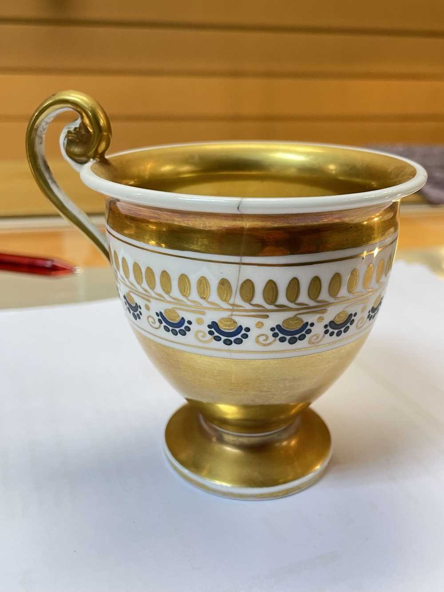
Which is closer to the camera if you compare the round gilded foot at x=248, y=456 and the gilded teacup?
The gilded teacup.
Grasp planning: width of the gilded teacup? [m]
0.108 m.
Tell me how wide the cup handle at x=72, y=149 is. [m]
0.021 m.
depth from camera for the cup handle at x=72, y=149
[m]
0.219 m.
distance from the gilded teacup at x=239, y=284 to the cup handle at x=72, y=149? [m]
0.066 m.
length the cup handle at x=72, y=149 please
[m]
0.045 m.
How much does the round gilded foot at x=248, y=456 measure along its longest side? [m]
0.045 m.
